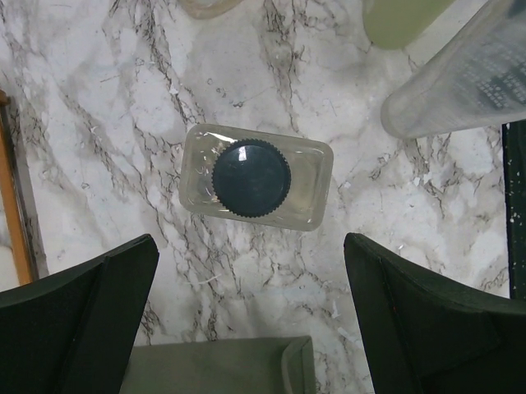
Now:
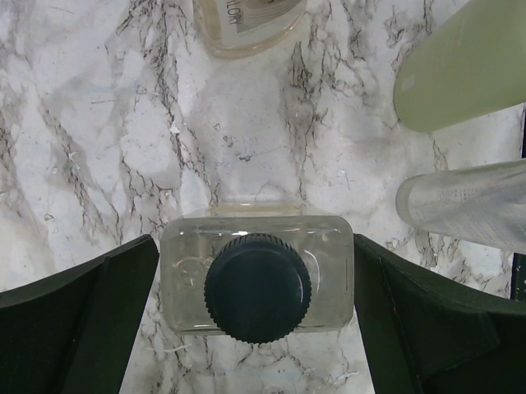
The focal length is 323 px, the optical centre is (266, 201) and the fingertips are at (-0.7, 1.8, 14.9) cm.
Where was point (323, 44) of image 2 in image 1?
out of view
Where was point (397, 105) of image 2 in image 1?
[367, 29]
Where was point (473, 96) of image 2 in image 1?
out of view
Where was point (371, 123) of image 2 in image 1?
[346, 51]
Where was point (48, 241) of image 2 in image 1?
[88, 205]
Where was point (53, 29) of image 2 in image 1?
[58, 24]
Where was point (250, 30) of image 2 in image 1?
out of view
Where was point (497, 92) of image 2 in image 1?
out of view
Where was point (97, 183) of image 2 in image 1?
[118, 149]
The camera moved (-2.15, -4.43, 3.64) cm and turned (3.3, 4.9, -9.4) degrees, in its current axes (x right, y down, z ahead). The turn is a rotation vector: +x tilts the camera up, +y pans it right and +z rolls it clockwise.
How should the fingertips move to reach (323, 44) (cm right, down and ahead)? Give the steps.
In image 1: out of view, so can't triangulate
Depth ≈ 27.8 cm
Right of the camera = (x - centre x) · depth / focal length = (323 - 266) · 27.8 / 323 = 4.9 cm
Down from the camera = (y - centre y) · depth / focal length = (44 - 201) · 27.8 / 323 = -13.5 cm
From the fingertips = (right, down, depth) - fingertips = (4.9, -13.5, 27.8) - (-0.7, 1.8, 14.9) = (5.6, -15.3, 12.9) cm
Would the fingertips close on that exact spot? no
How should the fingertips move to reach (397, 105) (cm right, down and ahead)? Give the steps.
In image 1: (367, 29)
Lens distortion: small
With the camera's turn undone = (367, 29) rotated by (-3.3, -4.9, 9.4) degrees = (359, 72)
Shift in x = 359 - 397 = -38 px
Pixels from centre = 359 - 266 = 93 px
Depth = (focal length · move right - pixels from centre · move ahead) / shift = (323 · (-2.15) - 93 · 3.64) / (-38) = (-694.45 - 338.52) / (-38) = -1032.97 / (-38) = 27.2 cm
Right of the camera = (x - centre x) · depth / focal length = (397 - 266) · 27.2 / 323 = 11.0 cm
Down from the camera = (y - centre y) · depth / focal length = (105 - 201) · 27.2 / 323 = -8.1 cm
From the fingertips = (right, down, depth) - fingertips = (11.0, -8.1, 27.2) - (-0.7, 1.8, 14.9) = (11.7, -9.9, 12.3) cm
Would the fingertips close on that exact spot? no
